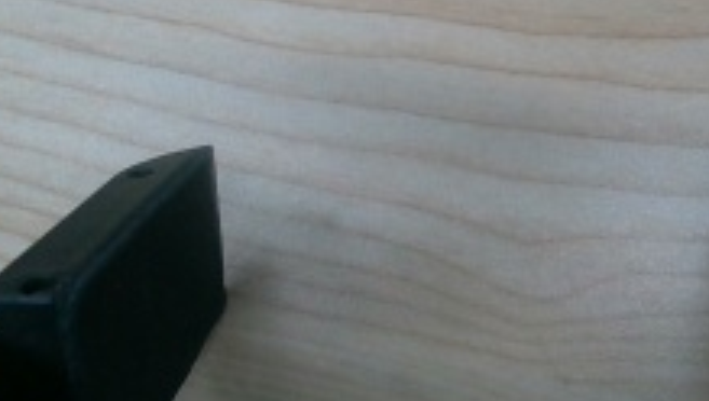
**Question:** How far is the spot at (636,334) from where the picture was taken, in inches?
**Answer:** 3.8 in

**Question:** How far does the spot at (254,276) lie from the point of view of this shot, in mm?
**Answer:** 107 mm

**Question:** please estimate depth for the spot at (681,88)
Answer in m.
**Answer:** 0.111 m

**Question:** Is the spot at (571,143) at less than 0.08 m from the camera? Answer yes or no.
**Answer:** No

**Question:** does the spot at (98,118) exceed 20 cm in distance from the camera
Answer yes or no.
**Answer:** No

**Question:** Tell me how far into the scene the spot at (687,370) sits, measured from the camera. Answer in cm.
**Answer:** 9.5 cm

